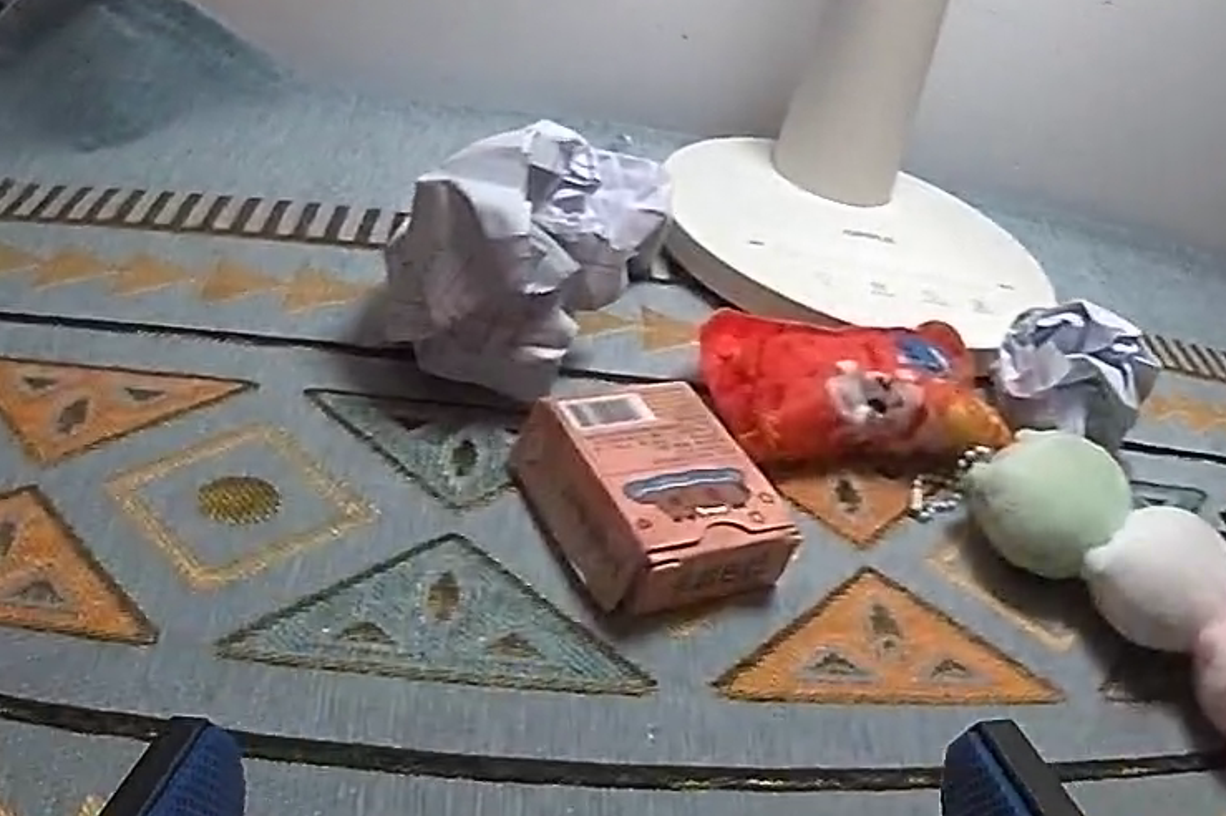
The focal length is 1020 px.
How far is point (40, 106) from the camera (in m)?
0.32
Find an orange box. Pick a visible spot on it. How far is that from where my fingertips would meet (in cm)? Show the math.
Where the fingertips would meet: pixel (579, 719), depth: about 13.1 cm
Orange box: pixel (662, 518), depth: about 20.9 cm
Ahead = object depth - fingertip depth = 20.9 - 13.1 = 7.8 cm
Right of the fingertips: about 1.7 cm
Down from the fingertips: about -2.2 cm
Total distance = sqrt(ahead^2 + right^2 + down^2) = sqrt(7.8^2 + 1.7^2 + (-2.2)^2) = 8.3 cm
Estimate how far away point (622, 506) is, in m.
0.21
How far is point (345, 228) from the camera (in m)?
0.32
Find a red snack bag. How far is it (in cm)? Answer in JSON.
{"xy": [792, 390], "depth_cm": 25.5}
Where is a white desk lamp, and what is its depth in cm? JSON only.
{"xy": [802, 226], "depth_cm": 35.1}
